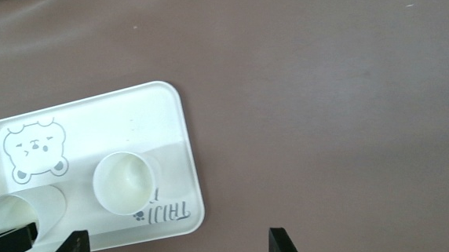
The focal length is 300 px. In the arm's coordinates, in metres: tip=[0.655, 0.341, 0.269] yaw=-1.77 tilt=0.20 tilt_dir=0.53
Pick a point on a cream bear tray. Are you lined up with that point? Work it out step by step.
Cream bear tray: pixel (53, 146)
Where the gripper would land: (216, 171)
Error right in the image ≈ -0.245 m
Error up in the image ≈ 0.038 m
Image right, in the arm's axes = (cos(yaw), sin(yaw)) = (cos(-1.77), sin(-1.77)) = (-0.198, -0.980)
Image up, in the arm's axes = (-sin(yaw), cos(yaw)) = (0.980, -0.198)
Move = error right * image right + error up * image up = -0.245 * (-0.198, -0.980) + 0.038 * (0.980, -0.198) = (0.086, 0.233) m
Goal = tip + move = (0.655, 0.341) + (0.086, 0.233) = (0.741, 0.574) m
Distance to move = sqrt(0.086^2 + 0.233^2) = 0.248 m
Lined up (within 0.02 m)? 0.248 >= 0.02, so no
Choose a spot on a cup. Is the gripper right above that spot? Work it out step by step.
Cup: pixel (125, 175)
Where the gripper would land: (216, 171)
Error right in the image ≈ -0.131 m
Error up in the image ≈ -0.005 m
Image right, in the arm's axes = (cos(yaw), sin(yaw)) = (cos(-1.77), sin(-1.77)) = (-0.198, -0.980)
Image up, in the arm's axes = (-sin(yaw), cos(yaw)) = (0.980, -0.198)
Move = error right * image right + error up * image up = -0.131 * (-0.198, -0.980) + (-0.005) * (0.980, -0.198) = (0.021, 0.129) m
Goal = tip + move = (0.655, 0.341) + (0.021, 0.129) = (0.676, 0.470) m
Distance to move = sqrt(0.021^2 + 0.129^2) = 0.131 m
Lined up (within 0.02 m)? 0.131 >= 0.02, so no
